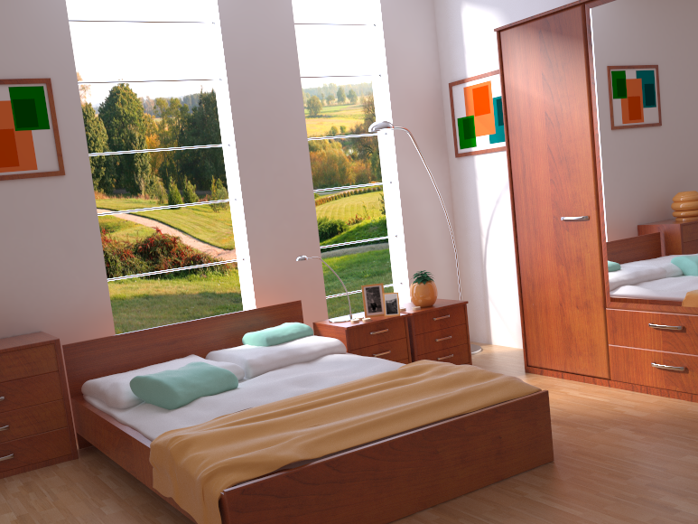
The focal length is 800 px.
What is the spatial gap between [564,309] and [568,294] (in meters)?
0.09

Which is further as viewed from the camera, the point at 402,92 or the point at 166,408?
the point at 402,92

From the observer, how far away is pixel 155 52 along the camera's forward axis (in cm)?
673

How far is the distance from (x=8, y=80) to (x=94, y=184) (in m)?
2.35

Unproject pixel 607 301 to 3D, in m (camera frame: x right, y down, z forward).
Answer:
(1.34, 0.21, 4.19)

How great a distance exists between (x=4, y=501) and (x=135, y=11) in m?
4.47

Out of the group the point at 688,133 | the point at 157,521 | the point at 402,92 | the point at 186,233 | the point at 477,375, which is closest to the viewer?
the point at 157,521

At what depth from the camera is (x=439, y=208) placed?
575 centimetres

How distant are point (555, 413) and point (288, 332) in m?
1.49

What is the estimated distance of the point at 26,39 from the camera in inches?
167

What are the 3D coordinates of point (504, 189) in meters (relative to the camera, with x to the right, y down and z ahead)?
(1.03, -0.48, 5.36)

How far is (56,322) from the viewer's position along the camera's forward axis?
4.32m

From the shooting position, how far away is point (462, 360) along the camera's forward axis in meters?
4.98

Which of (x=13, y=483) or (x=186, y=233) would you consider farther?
(x=186, y=233)

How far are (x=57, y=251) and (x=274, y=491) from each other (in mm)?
2359

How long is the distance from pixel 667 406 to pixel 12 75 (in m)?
3.69

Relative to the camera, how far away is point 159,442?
2.99 metres

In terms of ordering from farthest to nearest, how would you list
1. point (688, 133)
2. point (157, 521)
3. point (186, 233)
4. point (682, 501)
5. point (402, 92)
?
point (186, 233)
point (402, 92)
point (688, 133)
point (157, 521)
point (682, 501)

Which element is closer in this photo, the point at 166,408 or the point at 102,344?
the point at 166,408

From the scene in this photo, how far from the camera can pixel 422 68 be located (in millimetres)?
5652

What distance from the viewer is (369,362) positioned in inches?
159

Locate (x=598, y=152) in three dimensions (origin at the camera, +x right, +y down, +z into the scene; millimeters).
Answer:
(1263, -555, 4119)

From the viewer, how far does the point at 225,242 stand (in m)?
7.03
